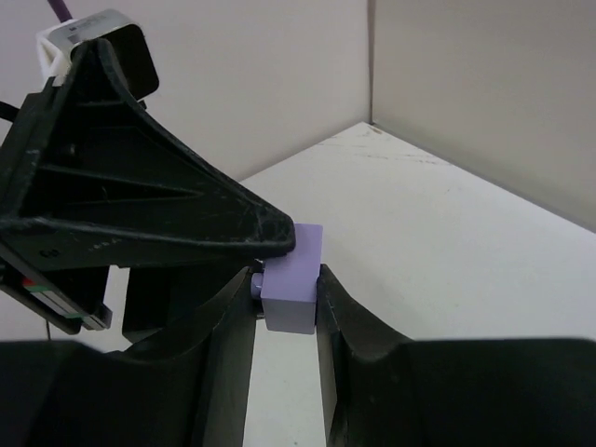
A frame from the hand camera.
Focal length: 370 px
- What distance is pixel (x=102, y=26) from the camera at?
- approx. 19 cm
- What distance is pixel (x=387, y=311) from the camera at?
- approx. 46 cm
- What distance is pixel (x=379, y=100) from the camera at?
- approx. 82 cm
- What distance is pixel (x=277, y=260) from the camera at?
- approx. 13 cm
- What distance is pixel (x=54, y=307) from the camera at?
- approx. 14 cm
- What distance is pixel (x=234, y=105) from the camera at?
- approx. 66 cm
